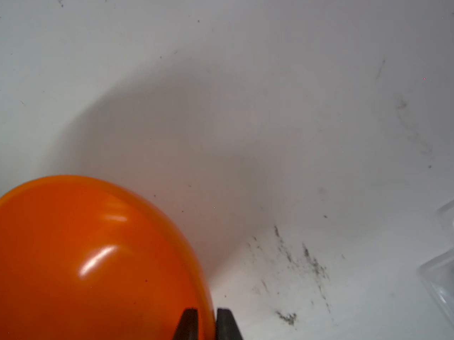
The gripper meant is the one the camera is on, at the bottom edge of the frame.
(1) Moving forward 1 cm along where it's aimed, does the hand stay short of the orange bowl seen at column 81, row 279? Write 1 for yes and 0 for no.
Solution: 1
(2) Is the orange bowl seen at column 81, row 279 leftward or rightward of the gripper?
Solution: left
